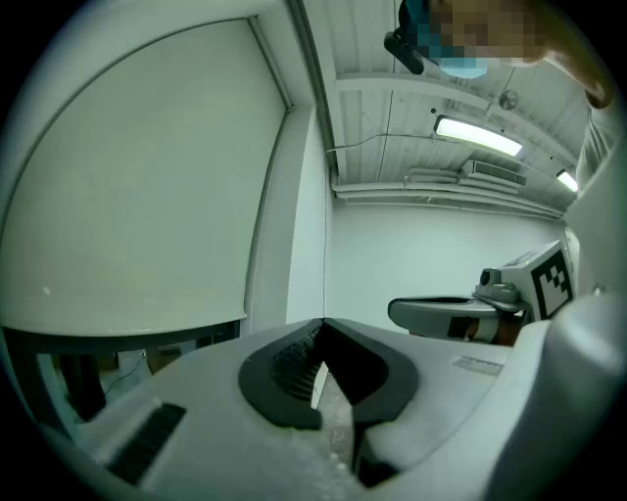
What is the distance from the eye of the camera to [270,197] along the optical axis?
2.233 feet

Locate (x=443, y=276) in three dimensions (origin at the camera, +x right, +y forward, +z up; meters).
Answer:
(1.743, 1.648, -0.364)

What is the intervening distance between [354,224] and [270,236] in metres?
1.624

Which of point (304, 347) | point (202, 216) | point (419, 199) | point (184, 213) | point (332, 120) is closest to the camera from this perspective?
point (304, 347)

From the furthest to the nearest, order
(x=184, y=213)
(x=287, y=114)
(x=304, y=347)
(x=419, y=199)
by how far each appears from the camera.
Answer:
(x=419, y=199) → (x=287, y=114) → (x=184, y=213) → (x=304, y=347)

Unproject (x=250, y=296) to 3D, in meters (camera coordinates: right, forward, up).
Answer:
(-0.283, 0.587, -0.198)

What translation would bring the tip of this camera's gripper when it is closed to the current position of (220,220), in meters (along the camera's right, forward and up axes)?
(-0.324, 0.325, 0.151)

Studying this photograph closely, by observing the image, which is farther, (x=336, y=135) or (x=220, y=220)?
(x=336, y=135)

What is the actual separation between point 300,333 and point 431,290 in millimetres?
2251

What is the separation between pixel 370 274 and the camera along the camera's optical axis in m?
1.865

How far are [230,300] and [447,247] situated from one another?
253.3 centimetres

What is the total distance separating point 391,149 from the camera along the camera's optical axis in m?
1.455

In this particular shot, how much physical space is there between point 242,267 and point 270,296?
0.165m

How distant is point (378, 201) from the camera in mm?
1978

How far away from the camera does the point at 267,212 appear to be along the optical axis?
66.2cm

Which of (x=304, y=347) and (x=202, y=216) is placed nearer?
(x=304, y=347)

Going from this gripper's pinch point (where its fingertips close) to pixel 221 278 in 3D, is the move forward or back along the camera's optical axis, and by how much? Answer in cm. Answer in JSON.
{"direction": "forward", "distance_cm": 33.4}

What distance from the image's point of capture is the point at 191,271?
328 mm

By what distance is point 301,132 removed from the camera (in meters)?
0.763

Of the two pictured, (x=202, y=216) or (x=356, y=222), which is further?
(x=356, y=222)

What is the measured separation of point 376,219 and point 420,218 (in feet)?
2.246

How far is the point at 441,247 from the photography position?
1.743 metres

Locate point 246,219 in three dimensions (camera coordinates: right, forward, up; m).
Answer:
(-0.289, 0.571, 0.126)

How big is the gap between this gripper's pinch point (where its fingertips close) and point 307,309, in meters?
0.767

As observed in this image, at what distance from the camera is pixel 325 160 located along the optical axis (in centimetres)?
144.9

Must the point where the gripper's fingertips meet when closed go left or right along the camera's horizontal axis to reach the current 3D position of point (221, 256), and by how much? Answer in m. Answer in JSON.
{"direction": "left", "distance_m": 0.325}

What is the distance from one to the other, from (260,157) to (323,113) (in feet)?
3.274
